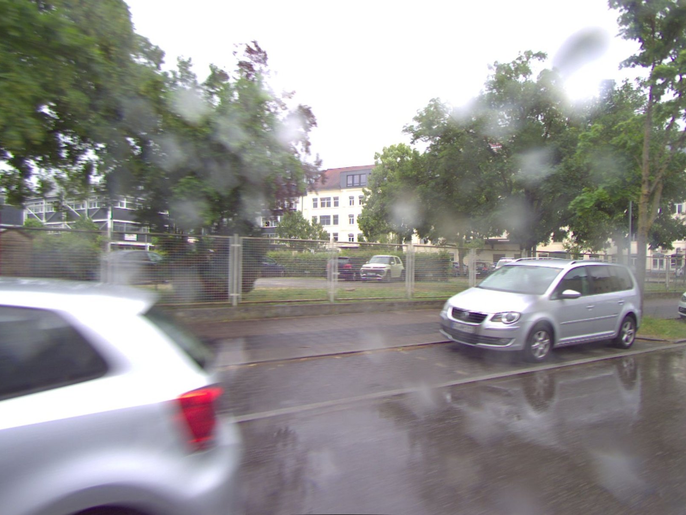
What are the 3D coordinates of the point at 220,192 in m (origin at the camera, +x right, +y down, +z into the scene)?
(-2.77, -1.42, 9.57)

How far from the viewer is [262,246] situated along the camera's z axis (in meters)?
12.1

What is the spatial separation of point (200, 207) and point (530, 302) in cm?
661

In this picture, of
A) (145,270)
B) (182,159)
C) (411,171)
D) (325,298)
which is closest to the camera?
(145,270)

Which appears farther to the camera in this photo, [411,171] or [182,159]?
[411,171]

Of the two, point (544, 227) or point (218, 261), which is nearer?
point (218, 261)

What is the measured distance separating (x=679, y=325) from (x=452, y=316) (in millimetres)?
6660

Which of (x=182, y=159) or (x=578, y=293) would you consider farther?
(x=182, y=159)

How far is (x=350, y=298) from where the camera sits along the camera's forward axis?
442 inches

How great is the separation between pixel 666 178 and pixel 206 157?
13.8m

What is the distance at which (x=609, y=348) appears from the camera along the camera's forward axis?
25.2 ft

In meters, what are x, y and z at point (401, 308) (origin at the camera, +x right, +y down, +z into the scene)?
(1.64, 1.36, 11.75)

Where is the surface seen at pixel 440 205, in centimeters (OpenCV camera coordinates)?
(458, -234, 1982)

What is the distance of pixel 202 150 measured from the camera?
9050 millimetres

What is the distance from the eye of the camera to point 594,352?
739 centimetres

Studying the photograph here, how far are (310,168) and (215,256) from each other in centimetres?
346

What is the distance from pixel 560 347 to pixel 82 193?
49.8 ft

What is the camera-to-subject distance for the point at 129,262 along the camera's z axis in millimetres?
8668

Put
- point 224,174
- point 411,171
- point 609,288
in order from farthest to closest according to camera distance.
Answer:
point 411,171 → point 224,174 → point 609,288

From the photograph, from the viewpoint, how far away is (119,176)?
1062 cm

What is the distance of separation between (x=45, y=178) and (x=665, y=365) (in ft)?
66.2

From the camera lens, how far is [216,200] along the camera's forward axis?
9.46 metres

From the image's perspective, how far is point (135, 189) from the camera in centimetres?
1068
